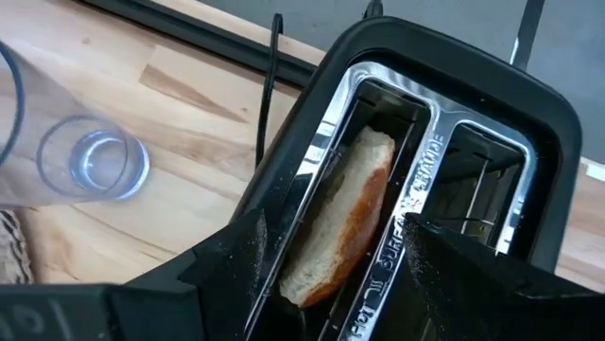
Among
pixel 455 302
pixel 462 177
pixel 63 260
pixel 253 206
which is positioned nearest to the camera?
pixel 455 302

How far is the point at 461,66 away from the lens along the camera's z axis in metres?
0.139

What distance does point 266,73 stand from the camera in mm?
285

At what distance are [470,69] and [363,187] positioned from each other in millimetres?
75

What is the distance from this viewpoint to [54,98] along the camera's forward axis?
0.156m

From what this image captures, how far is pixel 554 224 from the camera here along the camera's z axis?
5.38 inches

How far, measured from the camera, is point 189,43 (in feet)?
0.947

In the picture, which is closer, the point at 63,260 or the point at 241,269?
the point at 241,269

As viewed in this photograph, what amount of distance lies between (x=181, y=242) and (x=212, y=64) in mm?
165

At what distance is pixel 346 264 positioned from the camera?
125 millimetres

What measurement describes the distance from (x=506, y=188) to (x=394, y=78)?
2.85 inches

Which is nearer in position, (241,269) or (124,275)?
(241,269)

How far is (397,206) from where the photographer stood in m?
0.128

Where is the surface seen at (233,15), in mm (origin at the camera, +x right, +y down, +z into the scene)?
(-67, -144, 282)

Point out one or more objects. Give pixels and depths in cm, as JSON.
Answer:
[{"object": "round bread", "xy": [342, 220], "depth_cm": 12.4}]

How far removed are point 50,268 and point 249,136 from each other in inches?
7.73

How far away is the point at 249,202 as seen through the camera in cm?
12.2

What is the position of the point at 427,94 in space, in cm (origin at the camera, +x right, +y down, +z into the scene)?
(5.4, -3.4, 13.6)
